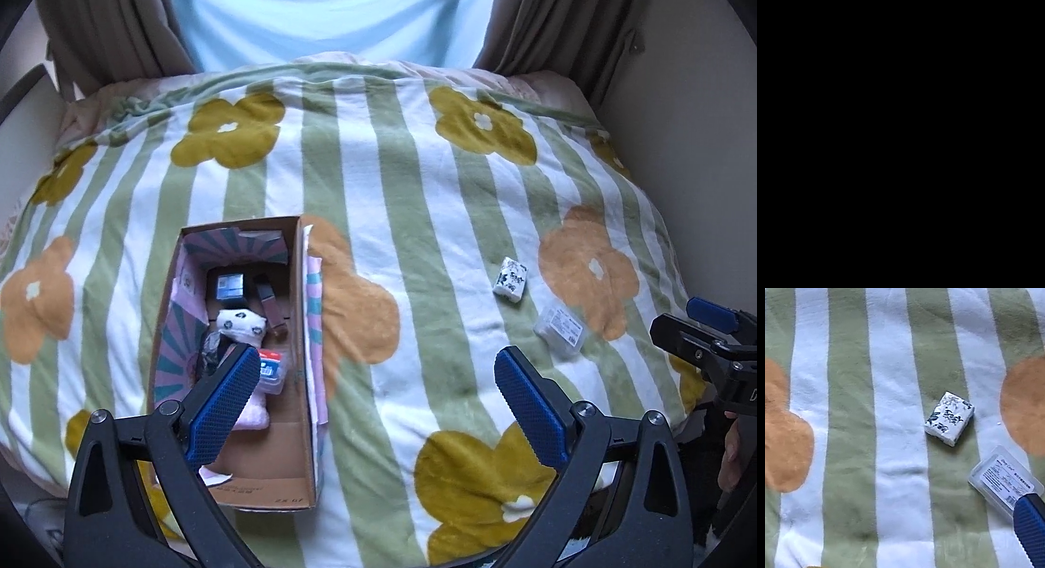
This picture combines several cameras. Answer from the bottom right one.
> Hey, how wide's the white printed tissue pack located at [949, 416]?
5.0 cm
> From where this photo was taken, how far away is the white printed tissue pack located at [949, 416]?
40.1 cm
